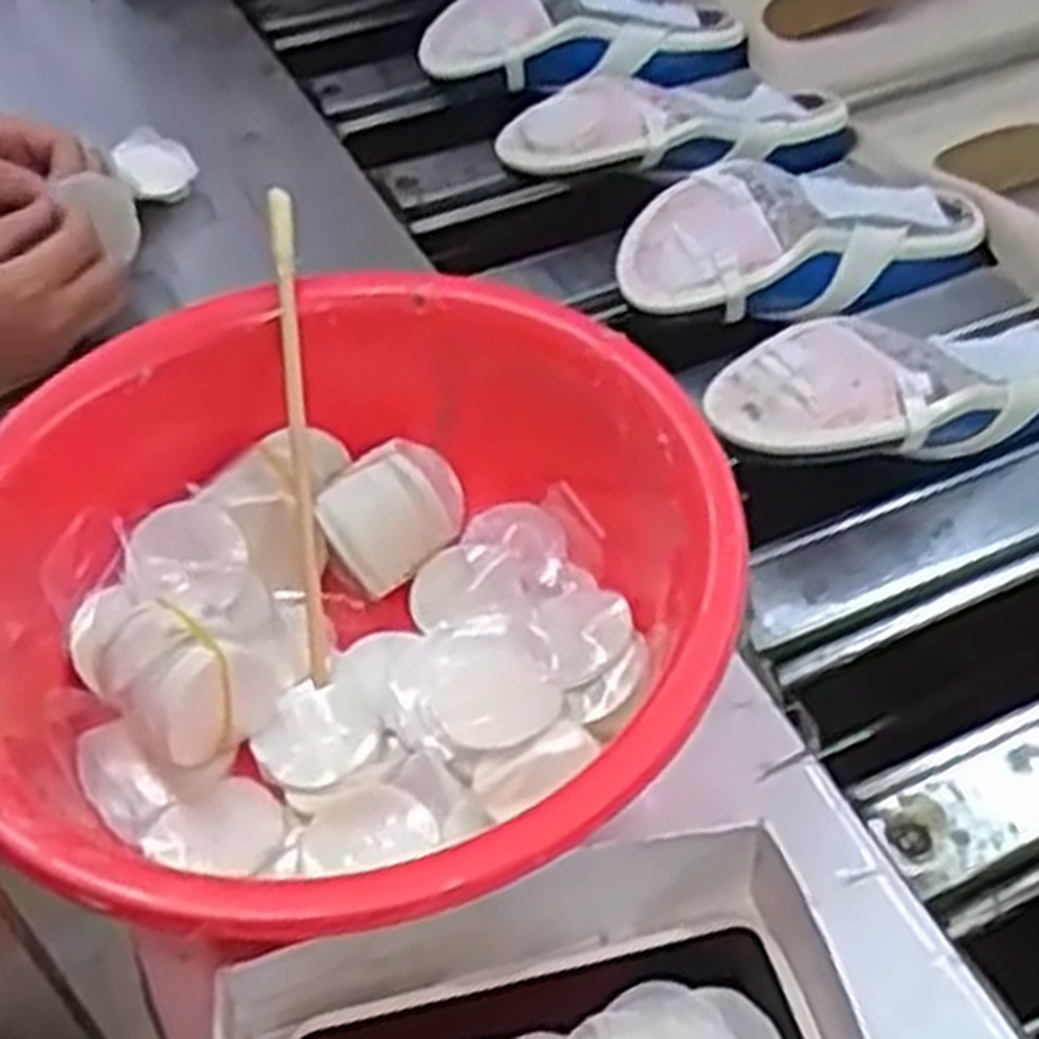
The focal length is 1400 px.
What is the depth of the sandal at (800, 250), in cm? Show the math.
Endpoints: (620, 241), (983, 241)
Actual span ~ 20.4 cm
Span in pixels = 983 - 620 = 363 px
Distance from the camera = focal length * actual span / span in pixels = 1400 * 20.4 / 363 = 78.7 cm
